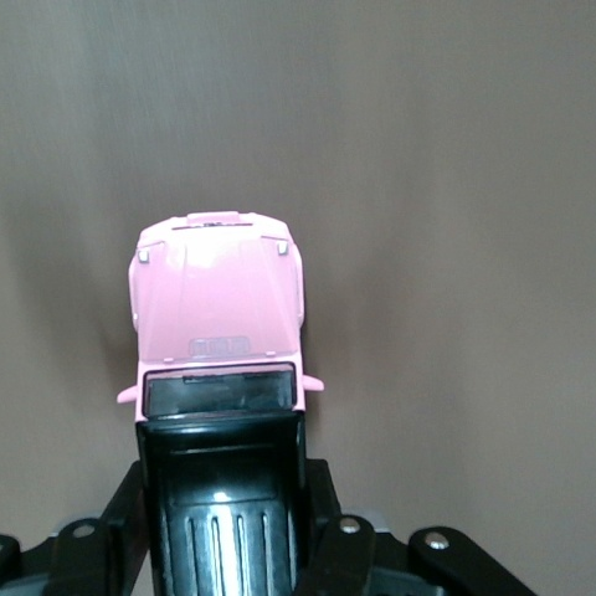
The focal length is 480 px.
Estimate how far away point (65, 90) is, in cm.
14.9
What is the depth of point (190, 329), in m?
0.130
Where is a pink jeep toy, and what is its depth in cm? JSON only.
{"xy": [216, 278], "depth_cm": 13.1}
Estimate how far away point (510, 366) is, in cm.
17.7
